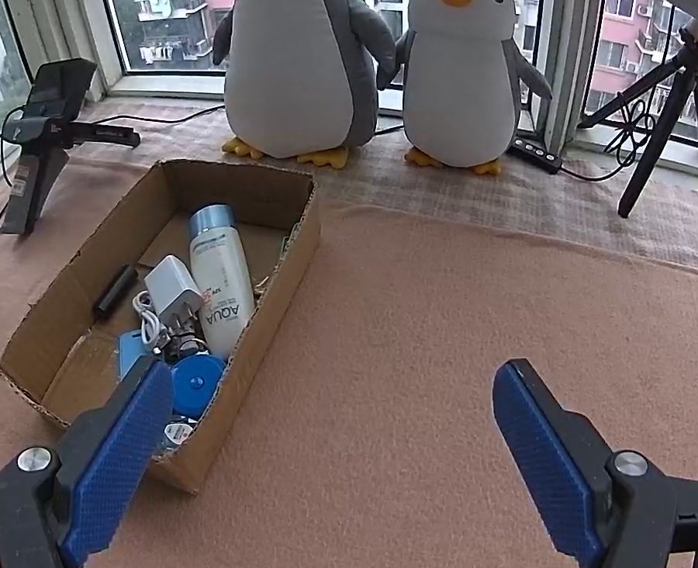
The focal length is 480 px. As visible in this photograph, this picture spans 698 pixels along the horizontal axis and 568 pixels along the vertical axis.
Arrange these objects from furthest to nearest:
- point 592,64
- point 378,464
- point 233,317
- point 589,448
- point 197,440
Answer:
point 592,64
point 233,317
point 378,464
point 197,440
point 589,448

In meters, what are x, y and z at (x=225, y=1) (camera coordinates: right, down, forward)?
(-0.169, -0.385, 0.561)

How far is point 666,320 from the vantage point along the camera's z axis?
1.146 feet

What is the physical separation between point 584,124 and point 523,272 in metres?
0.245

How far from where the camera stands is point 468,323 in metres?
0.366

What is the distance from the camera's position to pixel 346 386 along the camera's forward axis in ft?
1.103

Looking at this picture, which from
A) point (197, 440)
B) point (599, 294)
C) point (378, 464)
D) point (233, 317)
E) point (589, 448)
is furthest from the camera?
point (599, 294)

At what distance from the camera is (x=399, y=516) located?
0.273m

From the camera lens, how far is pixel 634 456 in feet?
0.247

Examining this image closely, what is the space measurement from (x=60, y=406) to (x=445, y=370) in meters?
0.297

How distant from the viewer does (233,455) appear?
303mm

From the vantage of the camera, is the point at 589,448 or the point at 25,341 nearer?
the point at 589,448

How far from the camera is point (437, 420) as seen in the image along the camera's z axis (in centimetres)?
31.5

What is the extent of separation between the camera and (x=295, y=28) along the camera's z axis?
16.49 inches

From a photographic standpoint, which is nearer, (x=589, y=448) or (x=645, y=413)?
(x=589, y=448)

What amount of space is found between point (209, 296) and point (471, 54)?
0.320 m

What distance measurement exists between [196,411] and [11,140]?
400 mm

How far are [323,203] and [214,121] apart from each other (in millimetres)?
243

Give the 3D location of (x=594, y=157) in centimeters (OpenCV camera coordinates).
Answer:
(29.7, -14.5, 50.7)

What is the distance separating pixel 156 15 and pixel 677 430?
2.657ft

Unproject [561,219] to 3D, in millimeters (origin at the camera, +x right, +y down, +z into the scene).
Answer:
(211, -59, 439)

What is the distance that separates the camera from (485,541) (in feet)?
0.842
